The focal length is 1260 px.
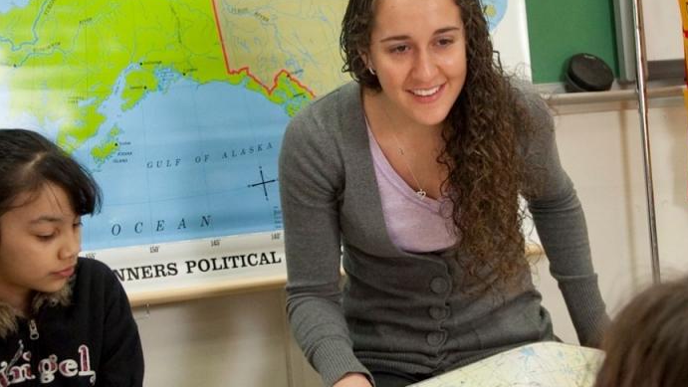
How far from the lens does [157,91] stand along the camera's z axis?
251 cm

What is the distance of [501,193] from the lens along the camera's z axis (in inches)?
83.2

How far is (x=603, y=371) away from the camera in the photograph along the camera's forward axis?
3.52 feet

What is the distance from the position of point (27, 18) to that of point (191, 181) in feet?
1.46

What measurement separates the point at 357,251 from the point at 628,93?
117 cm

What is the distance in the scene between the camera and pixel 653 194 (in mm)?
3085

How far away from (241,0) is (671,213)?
4.28ft

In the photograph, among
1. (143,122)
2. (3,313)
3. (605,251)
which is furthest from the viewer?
(605,251)

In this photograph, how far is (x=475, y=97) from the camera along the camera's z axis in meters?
2.13

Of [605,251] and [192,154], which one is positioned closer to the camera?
[192,154]

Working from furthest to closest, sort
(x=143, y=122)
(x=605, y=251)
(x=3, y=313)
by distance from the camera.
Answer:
(x=605, y=251), (x=143, y=122), (x=3, y=313)

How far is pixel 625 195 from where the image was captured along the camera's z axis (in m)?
3.18

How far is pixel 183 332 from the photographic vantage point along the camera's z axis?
8.57 ft

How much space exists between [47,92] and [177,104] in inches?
10.3

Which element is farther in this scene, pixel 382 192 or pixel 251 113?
pixel 251 113

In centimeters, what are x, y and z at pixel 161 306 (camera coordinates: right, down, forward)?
(-37, 23, 259)

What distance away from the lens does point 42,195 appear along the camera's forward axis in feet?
6.59

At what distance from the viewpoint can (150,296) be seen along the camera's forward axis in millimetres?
2456

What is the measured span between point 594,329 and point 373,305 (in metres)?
0.41

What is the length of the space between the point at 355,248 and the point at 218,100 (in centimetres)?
53

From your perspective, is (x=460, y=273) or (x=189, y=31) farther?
(x=189, y=31)

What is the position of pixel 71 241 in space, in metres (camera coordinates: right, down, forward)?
(-0.44, 0.08, 2.01)

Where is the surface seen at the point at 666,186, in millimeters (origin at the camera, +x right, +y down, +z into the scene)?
(822, -17, 3229)
